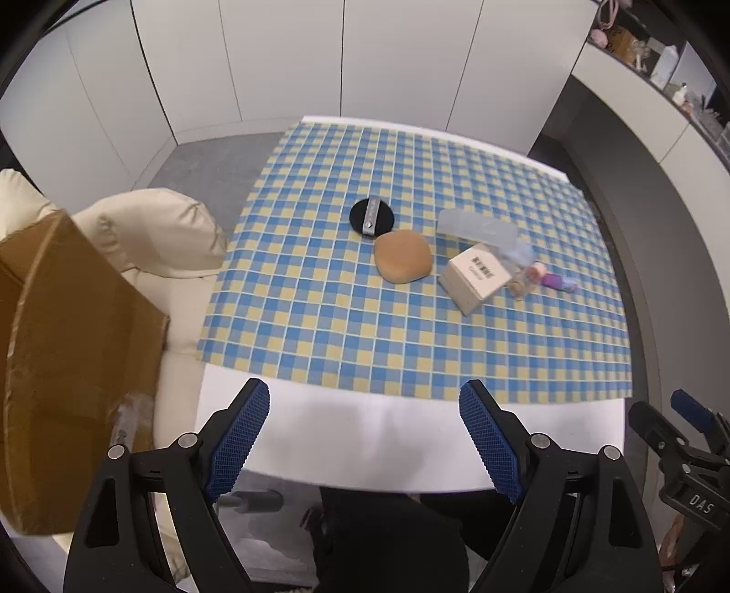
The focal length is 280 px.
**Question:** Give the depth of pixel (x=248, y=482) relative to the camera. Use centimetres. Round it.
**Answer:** 57

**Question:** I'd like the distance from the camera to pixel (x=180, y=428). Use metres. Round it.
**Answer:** 0.26

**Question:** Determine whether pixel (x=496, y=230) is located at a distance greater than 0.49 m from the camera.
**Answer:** No

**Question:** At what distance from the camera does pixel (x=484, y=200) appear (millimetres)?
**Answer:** 358

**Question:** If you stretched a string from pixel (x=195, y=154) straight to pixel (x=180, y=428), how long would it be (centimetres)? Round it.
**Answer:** 129

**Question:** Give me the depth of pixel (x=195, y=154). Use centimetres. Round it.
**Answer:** 101

